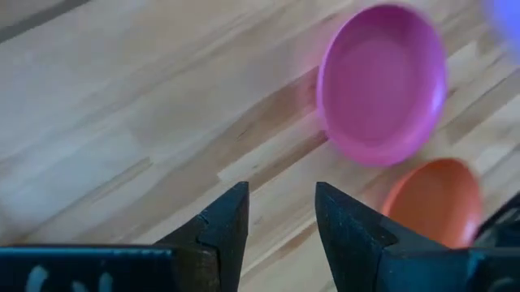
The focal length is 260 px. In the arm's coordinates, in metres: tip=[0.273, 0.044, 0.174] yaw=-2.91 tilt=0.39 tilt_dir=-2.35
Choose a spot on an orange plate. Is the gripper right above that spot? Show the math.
Orange plate: pixel (432, 203)
Spot straight below the gripper: (213, 141)
Gap right in the image ≈ 0.344 m
Gap up in the image ≈ -0.113 m
Image right, in the arm's axes = (cos(yaw), sin(yaw)) = (cos(-2.91), sin(-2.91)) = (-0.973, -0.230)
Image up, in the arm's axes = (-sin(yaw), cos(yaw)) = (0.230, -0.973)
Move = gap right × image right + gap up × image up = 0.344 × (-0.973, -0.230) + (-0.113) × (0.230, -0.973) = (-0.361, 0.031) m
Target = tip + move = (0.273, 0.044) + (-0.361, 0.031) = (-0.088, 0.075) m
Distance to move = √((-0.361)² + 0.031²) = 0.362 m
Lined up (within 0.02 m)? 0.362 ≥ 0.02, so no
